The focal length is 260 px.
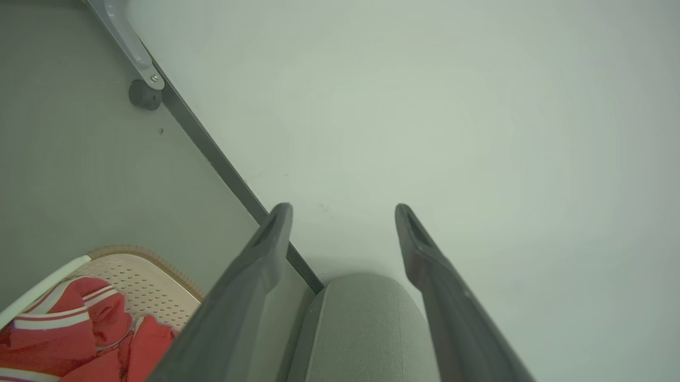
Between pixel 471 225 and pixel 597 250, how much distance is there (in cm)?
37.0

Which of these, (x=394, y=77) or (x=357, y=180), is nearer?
(x=394, y=77)

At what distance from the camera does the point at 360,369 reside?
56.3cm

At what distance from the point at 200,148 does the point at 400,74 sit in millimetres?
520

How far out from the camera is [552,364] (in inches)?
39.12

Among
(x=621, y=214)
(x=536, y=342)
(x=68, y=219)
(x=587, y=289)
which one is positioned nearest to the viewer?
(x=68, y=219)

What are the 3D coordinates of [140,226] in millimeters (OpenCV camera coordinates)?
(-384, 45, 480)

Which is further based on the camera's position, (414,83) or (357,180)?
(357,180)

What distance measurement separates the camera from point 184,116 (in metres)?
0.618

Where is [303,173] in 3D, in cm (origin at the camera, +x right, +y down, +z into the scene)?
(-9.9, -7.6, 67.4)

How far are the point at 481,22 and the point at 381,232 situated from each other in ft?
1.744

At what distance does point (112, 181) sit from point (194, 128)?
23.7 centimetres

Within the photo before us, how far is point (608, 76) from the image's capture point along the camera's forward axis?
478mm

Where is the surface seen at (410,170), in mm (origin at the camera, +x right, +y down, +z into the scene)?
(174, -81, 637)

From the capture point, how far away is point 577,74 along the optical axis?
1.595 ft

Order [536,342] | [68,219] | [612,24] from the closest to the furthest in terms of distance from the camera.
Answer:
[68,219], [612,24], [536,342]

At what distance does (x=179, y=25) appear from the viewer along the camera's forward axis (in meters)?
0.518

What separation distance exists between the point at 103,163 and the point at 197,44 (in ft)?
1.016

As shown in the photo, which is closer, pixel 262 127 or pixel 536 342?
pixel 262 127

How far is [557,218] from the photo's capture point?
0.657 m

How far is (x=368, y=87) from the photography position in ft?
1.802

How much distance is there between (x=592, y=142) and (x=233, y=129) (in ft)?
2.731

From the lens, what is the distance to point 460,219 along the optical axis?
0.694 m
